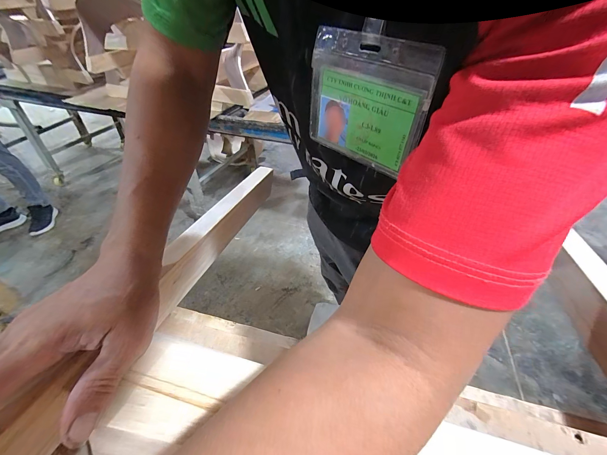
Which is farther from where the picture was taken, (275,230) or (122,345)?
(275,230)

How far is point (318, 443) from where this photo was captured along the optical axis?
109 mm

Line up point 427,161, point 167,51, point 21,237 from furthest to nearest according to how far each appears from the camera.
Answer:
point 21,237 → point 167,51 → point 427,161

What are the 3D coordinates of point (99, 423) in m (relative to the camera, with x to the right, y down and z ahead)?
(-0.143, 0.138, 0.188)

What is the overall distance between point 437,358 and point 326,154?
223mm

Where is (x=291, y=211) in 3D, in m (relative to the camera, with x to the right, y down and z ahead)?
(-0.081, -0.107, 1.827)

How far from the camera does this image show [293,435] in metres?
0.112

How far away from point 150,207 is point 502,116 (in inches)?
11.12

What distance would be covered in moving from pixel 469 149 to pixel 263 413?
148mm

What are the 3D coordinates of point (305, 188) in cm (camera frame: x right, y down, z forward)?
(1.2, -27.6, 190.5)

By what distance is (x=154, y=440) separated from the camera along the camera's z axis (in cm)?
18.3

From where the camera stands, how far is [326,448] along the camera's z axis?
108mm

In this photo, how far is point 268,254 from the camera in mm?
1560

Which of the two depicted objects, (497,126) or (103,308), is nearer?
(497,126)

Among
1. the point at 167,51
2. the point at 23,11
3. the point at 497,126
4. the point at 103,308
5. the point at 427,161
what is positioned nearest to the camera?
the point at 497,126

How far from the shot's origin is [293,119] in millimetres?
356

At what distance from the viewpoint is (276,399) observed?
0.408 feet

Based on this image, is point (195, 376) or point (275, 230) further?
point (275, 230)

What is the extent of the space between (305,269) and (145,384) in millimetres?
1277

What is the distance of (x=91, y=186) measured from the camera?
7.263 feet

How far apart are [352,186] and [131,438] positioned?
0.285 meters

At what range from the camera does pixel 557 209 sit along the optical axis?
0.110 meters

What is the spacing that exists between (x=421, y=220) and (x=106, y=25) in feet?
5.308
